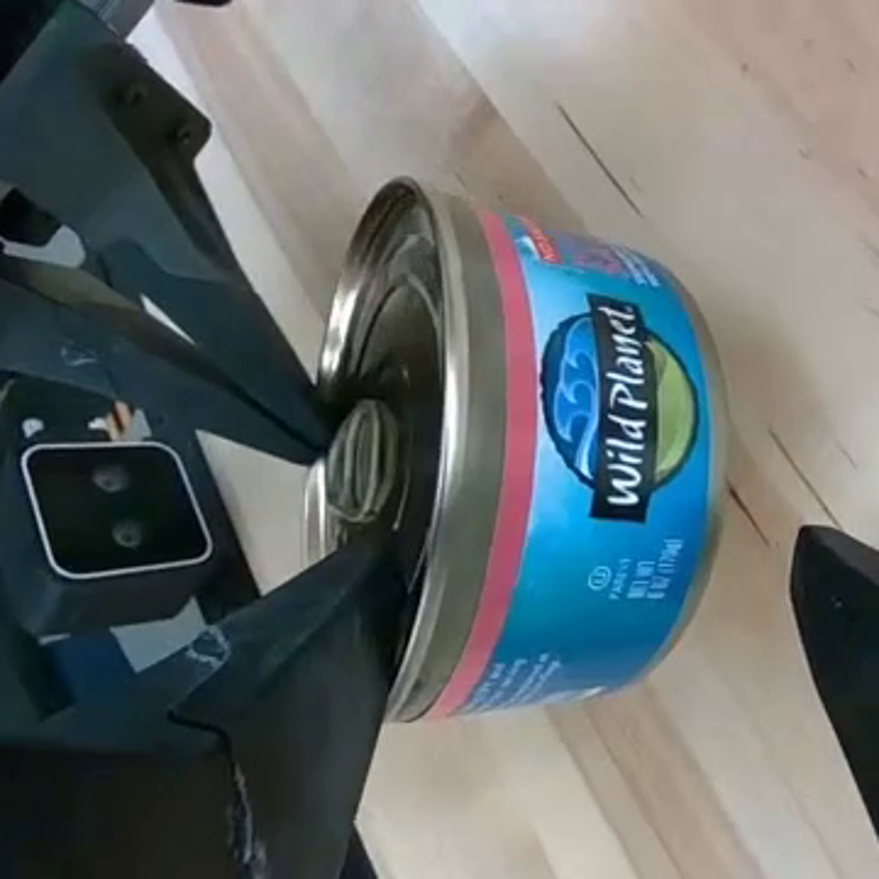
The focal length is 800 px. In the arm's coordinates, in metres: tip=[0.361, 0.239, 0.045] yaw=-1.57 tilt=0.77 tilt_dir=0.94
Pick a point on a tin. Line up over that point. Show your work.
Tin: at (521, 377)
Spot straight below the gripper: (615, 571)
Offset right in the image ≈ -0.005 m
Offset up in the image ≈ 0.025 m
Image right, in the arm's axes = (cos(yaw), sin(yaw)) = (cos(-1.57), sin(-1.57)) = (0.001, -1.000)
Image up, in the arm's axes = (-sin(yaw), cos(yaw)) = (1.000, 0.001)
Move = offset right × image right + offset up × image up = -0.005 × (0.001, -1.000) + 0.025 × (1.000, 0.001) = (0.025, 0.005) m
New position = tip + move = (0.361, 0.239) + (0.025, 0.005) = (0.386, 0.244) m
Distance to move = √(0.025² + 0.005²) = 0.025 m
Lined up to begin with (within 0.02 m)? 0.025 ≥ 0.02, so no
